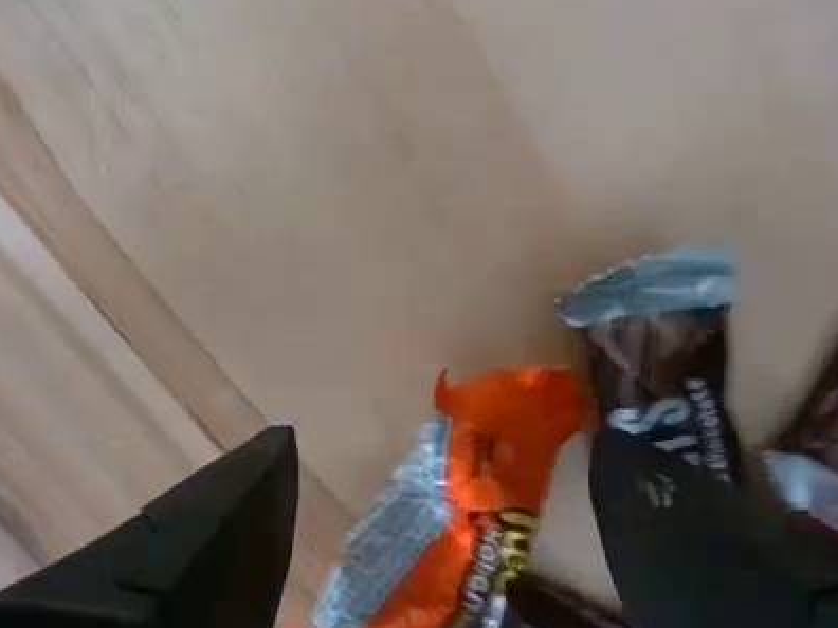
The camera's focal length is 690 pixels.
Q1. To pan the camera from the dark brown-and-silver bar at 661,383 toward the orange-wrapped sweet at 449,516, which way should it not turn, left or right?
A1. right

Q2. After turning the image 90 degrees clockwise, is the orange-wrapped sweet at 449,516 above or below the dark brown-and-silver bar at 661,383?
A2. above

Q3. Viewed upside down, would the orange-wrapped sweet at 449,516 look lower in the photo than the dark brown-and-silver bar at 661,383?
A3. no

